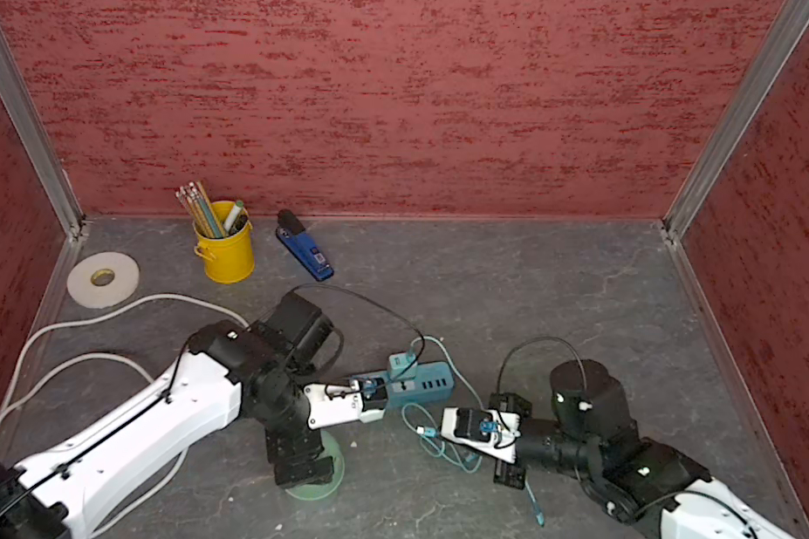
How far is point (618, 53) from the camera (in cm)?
98.6
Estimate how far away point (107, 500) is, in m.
0.468
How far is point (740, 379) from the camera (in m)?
1.075
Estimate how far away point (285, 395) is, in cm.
66.9
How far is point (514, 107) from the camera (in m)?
1.059
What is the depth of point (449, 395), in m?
0.984
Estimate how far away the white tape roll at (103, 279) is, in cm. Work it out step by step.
Edges: (66, 279), (140, 279)
Physical span ~ 13.1 cm
Span in pixels = 140 - 66 = 74 px
Focal length ~ 630 px
Distance from the camera = focal length * physical span / span in pixels = 630 * 13.1 / 74 = 111.5 cm
